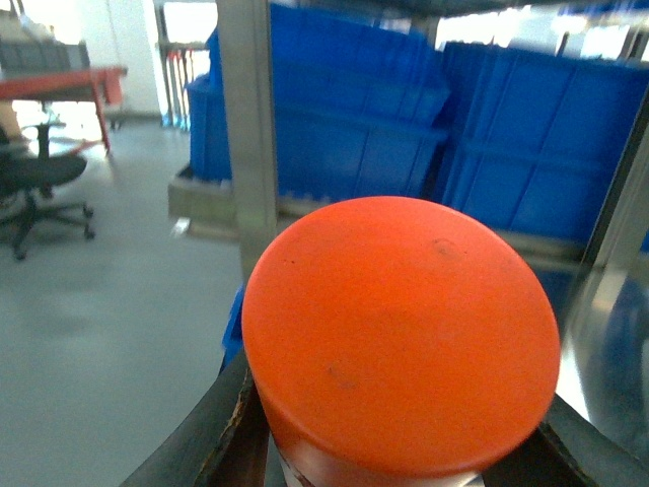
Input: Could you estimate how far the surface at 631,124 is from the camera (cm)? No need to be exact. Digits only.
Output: 68
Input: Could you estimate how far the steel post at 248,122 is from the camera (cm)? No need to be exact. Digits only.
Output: 60
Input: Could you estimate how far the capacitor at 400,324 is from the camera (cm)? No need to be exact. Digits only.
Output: 6
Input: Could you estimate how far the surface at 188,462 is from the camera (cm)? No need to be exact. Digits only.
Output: 6
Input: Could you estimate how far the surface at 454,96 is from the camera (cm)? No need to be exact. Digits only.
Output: 76
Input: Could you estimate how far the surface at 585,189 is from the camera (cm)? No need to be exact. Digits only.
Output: 74
